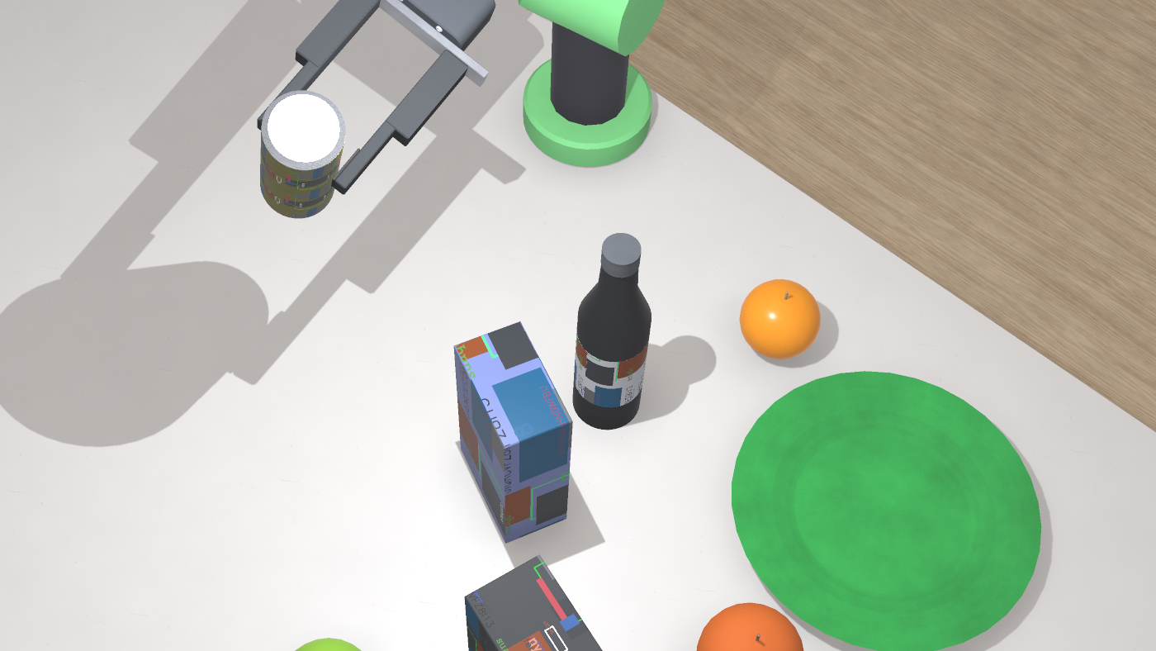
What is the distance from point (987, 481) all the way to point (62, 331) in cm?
82.9

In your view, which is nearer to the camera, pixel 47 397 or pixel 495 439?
pixel 495 439

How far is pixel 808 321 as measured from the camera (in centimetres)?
130.2

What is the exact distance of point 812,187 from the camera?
2.386 meters

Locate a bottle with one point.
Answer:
(612, 339)

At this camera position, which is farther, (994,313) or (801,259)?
(994,313)

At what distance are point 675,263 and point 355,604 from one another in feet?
1.442

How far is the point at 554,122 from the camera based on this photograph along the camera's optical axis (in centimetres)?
144.3

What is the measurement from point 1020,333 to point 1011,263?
0.129 meters

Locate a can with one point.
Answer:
[300,153]

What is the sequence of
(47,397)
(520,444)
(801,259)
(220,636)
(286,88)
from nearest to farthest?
(286,88), (520,444), (220,636), (47,397), (801,259)

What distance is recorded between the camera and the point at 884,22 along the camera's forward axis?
2.589 m

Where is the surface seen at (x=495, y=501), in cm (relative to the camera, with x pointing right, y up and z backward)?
(-6.7, -14.3, -121.0)

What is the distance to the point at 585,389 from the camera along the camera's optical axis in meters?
1.259

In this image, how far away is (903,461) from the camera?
1290 millimetres

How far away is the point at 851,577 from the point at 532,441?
0.313 meters

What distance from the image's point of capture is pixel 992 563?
1234 millimetres

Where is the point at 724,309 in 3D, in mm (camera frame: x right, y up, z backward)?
(136, 15, -1374)

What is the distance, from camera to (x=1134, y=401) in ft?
7.187
